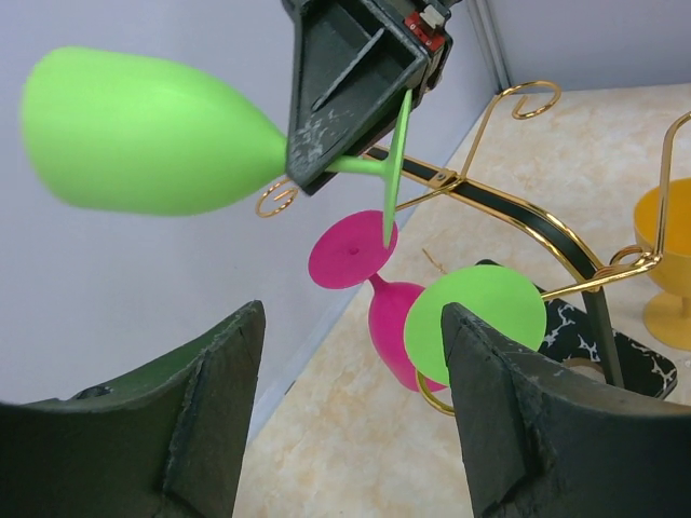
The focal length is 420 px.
Q: Depth estimate for point (364, 348), please.
A: 630 mm
Q: What margin of depth does point (435, 128) have over point (110, 498)?
A: 735 mm
Q: Guess how far point (479, 495) is from the lens.
A: 106 mm
Q: Estimate how far point (452, 30) lies from point (364, 348) in the physical scene.
A: 599 mm
